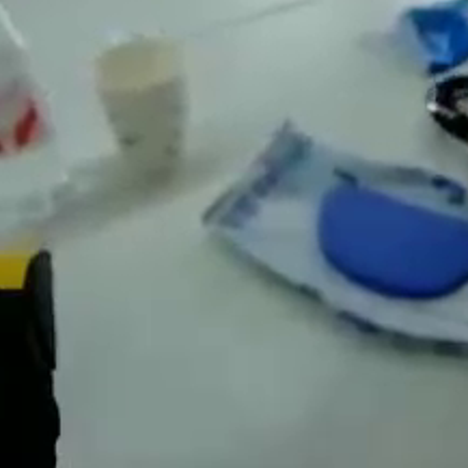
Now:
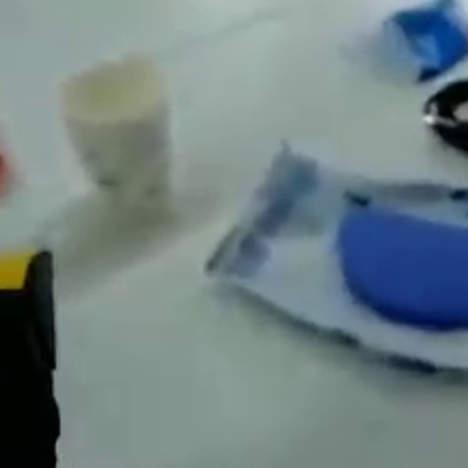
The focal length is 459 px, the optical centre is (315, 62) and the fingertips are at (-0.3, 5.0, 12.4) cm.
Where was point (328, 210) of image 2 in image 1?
[313, 183]
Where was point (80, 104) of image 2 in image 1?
[109, 75]
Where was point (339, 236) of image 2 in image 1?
[322, 206]
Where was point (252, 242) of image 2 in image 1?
[246, 202]
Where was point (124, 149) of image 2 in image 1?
[144, 115]
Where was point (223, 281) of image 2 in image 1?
[215, 231]
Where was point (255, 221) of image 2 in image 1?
[252, 184]
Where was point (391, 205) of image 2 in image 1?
[375, 185]
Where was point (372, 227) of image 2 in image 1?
[354, 202]
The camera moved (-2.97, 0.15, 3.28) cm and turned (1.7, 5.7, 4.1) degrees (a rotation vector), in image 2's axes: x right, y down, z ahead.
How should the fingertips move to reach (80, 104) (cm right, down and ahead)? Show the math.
In image 1: (109, 75)
Lens distortion: too large to triangulate
Depth by eye: about 24.3 cm
Right of the camera: about -13.8 cm
Down from the camera: about 2.5 cm
Offset = (right, down, depth) - fingertips = (-13.8, 2.5, 24.3) - (-0.3, 5.0, 12.4) = (-13.5, -2.5, 11.9) cm
Between the fingers? no
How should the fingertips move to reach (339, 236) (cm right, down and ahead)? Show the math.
In image 1: (322, 206)
Lens distortion: small
Corrected for the turn = (322, 206) rotated by (-1.7, -5.7, -4.1) degrees = (287, 222)
Shift in x = 287 - 339 = -52 px
Pixels from centre = 287 - 315 = -28 px
Depth = (focal length * move right - pixels from centre * move ahead) / shift = (459 * (-2.97) - (-28) * 3.28) / (-52) = (-1363.23 - (-91.84)) / (-52) = -1271.39 / (-52) = 24.4 cm
Right of the camera: about 1.3 cm
Down from the camera: about 9.8 cm
Offset = (right, down, depth) - fingertips = (1.3, 9.8, 24.4) - (-0.3, 5.0, 12.4) = (1.6, 4.8, 12.0) cm
Between the fingers? no
